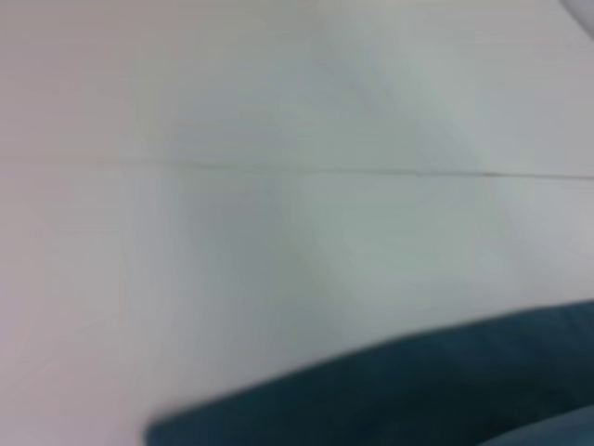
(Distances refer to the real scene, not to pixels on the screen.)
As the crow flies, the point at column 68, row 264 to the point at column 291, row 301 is 12.8 cm.
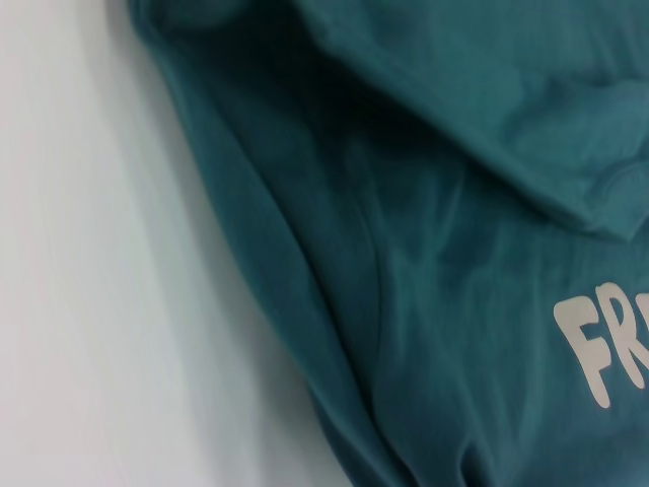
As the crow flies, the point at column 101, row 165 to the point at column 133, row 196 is 1.1 cm.
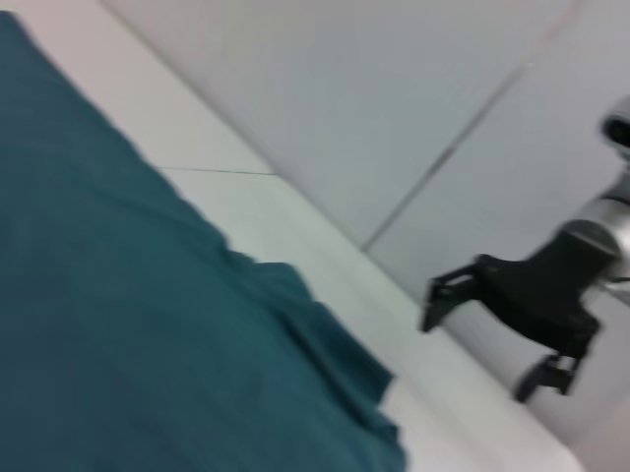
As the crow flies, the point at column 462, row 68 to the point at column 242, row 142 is 34.2 cm.
